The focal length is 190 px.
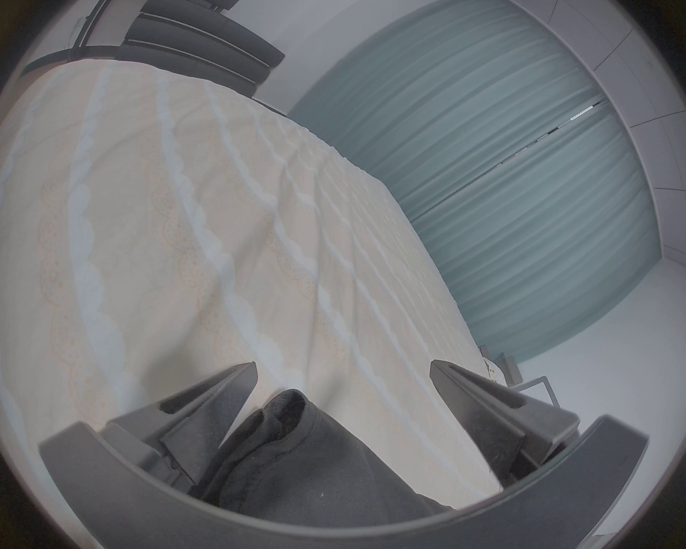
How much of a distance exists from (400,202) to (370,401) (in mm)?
1446

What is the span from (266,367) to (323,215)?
201mm

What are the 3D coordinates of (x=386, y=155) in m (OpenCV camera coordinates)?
(0.339, -0.920, 1.298)

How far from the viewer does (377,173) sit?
1367 mm

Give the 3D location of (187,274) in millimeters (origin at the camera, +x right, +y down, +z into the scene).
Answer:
(-87, 0, 88)

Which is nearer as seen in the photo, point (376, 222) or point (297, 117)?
point (376, 222)

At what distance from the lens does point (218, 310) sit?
95 millimetres

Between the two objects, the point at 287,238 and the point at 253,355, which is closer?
the point at 253,355

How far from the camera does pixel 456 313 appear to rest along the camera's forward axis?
87.4cm

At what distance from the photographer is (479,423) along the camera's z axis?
48 mm

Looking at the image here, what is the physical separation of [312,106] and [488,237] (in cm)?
189.0

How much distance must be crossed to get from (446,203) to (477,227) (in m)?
0.294

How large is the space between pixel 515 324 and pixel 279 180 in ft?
6.330

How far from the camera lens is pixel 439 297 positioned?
0.655m

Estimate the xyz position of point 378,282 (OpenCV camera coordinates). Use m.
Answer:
(0.053, 0.011, 0.286)

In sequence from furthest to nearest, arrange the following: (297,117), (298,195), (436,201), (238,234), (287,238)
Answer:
1. (297,117)
2. (436,201)
3. (298,195)
4. (287,238)
5. (238,234)

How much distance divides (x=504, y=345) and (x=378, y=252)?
1817 millimetres

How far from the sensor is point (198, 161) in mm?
122

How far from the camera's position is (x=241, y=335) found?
100mm

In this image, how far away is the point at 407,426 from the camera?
171mm

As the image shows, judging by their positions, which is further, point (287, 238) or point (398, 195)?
point (398, 195)

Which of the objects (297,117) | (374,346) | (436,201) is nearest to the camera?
(374,346)

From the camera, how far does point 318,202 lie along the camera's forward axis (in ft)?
0.839
